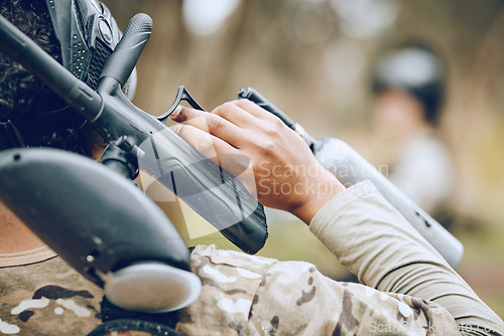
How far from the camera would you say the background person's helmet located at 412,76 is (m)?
2.19 metres
